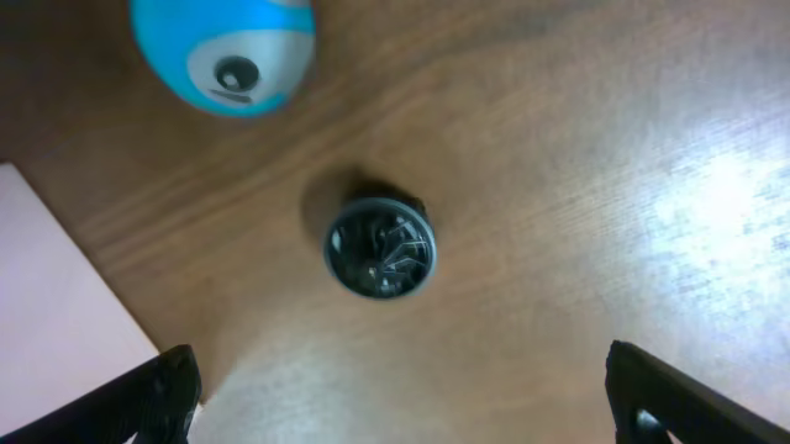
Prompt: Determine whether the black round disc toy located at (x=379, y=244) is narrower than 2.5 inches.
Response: yes

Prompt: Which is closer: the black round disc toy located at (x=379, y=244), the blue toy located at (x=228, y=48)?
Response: the blue toy

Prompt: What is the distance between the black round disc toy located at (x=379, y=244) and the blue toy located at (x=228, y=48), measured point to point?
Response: 3.8 inches

